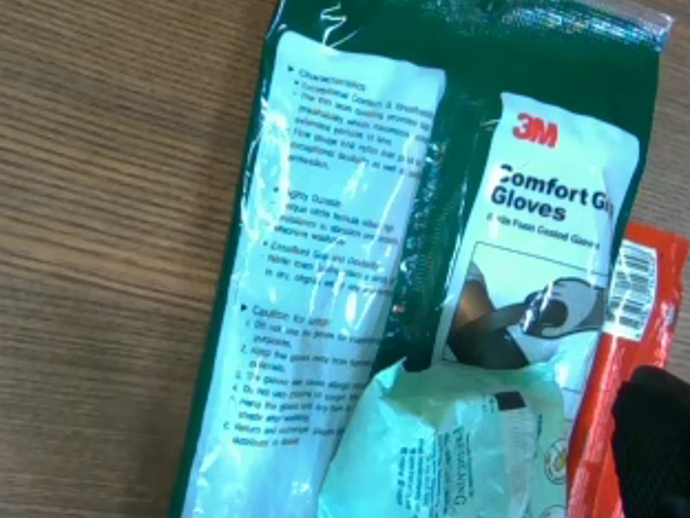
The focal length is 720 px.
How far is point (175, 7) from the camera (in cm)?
20.5
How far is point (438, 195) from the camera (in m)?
0.212
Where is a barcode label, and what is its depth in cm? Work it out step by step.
Position in the image: (635, 264)
Endpoints: (623, 337), (642, 246)
Size in pixels = sqrt((642 - 623)**2 + (337 - 246)**2) = 93 px
Physical size ~ 3.1 cm
Distance = focal length * physical size / size in pixels = 720 * 3.1 / 93 = 24.0 cm
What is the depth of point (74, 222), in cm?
19.8
